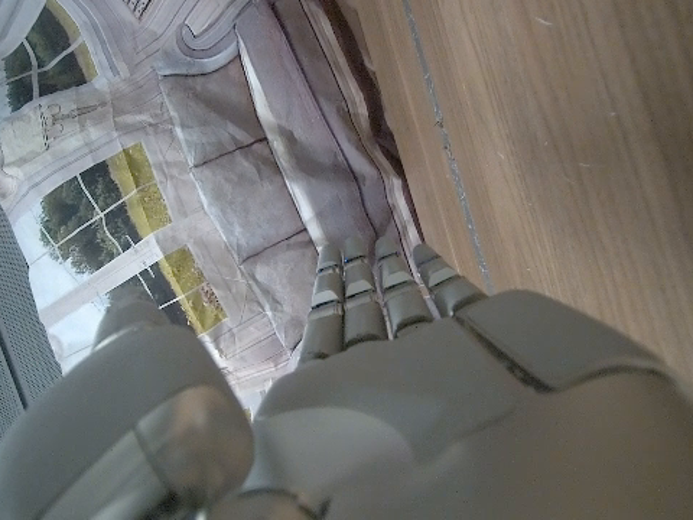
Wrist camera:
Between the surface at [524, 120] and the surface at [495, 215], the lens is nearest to the surface at [524, 120].
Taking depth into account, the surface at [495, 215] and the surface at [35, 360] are one hundred sixty-eight centimetres apart.
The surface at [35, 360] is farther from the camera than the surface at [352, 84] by sixty-one centimetres.
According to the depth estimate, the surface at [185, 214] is fifty-seven centimetres from the camera.
